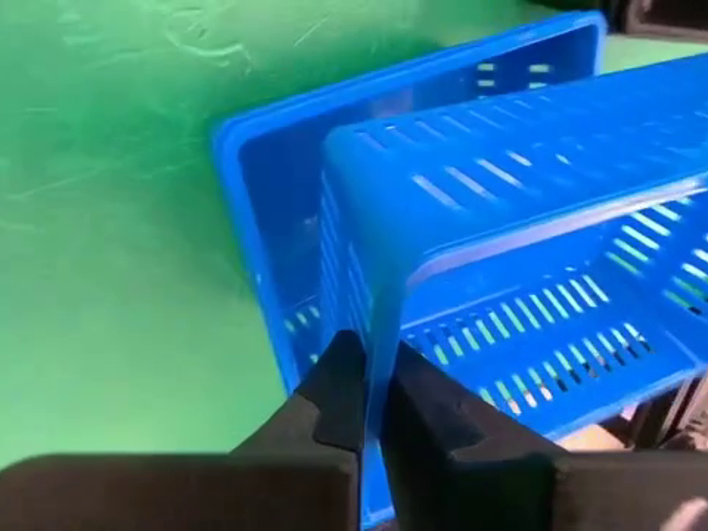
The depth at pixel [533, 406] is seven inches.
In camera coordinates, pixel [605, 238] has a depth of eight inches.
The distance from the camera to pixel [220, 335] is nine inches.
Pixel [270, 248] has a depth from the camera of eight inches.
In this image, the depth of pixel [87, 177] is roughly six inches.
The distance from pixel [605, 238] to pixel [87, 177] is eight inches.
Pixel [192, 90] sits seven inches from the camera.
